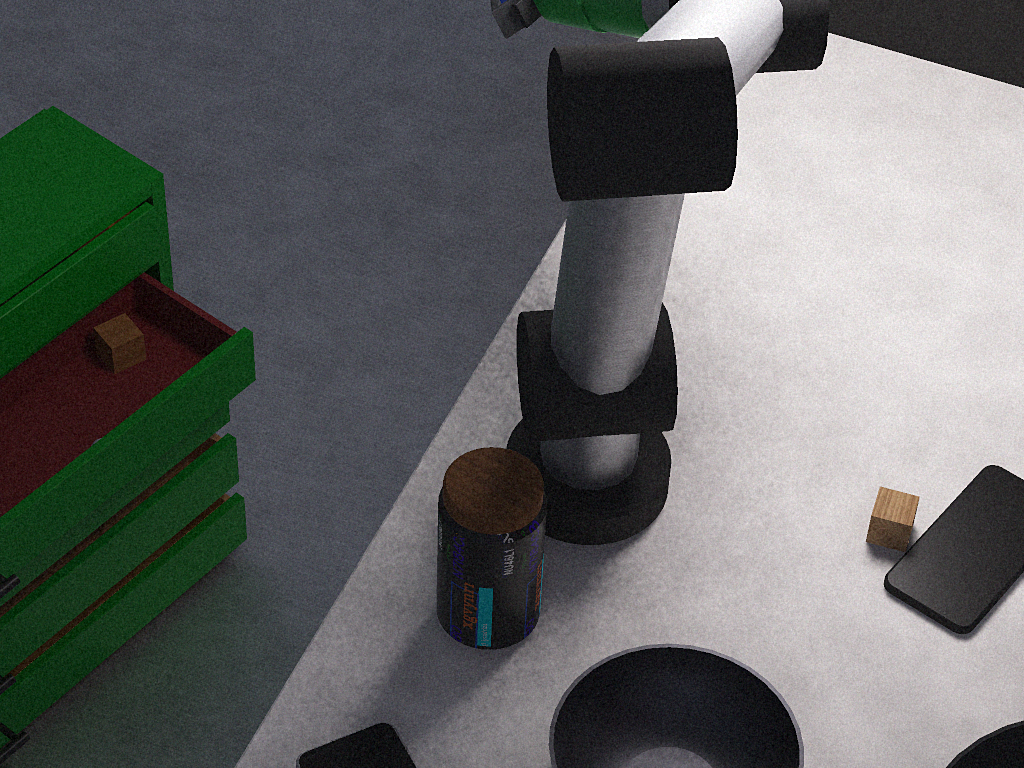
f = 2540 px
Say the depth of pixel (474, 357).
Answer:
3.07 m
What margin of depth does pixel (254, 377) have over the block near (892, 519)?
Answer:
0.83 m
Compared to the phone near (966, 553), how much farther from the lens is pixel (85, 610)?
Answer:
0.97 m
Please identify which of the jar near (490, 548) and pixel (238, 741) is nearest the camera.
Answer:
The jar near (490, 548)
How distant is pixel (126, 199) from the block near (892, 519)?
Answer:
1.03 m
Which of pixel (126, 199) and pixel (630, 147) is at the greater distance from the camera?
Answer:
Pixel (126, 199)
distance camera pixel (465, 136)
Answer:
3.35 m
Tell me how far it is between the phone near (966, 553) and the jar near (490, 548).
Answer:
0.37 m
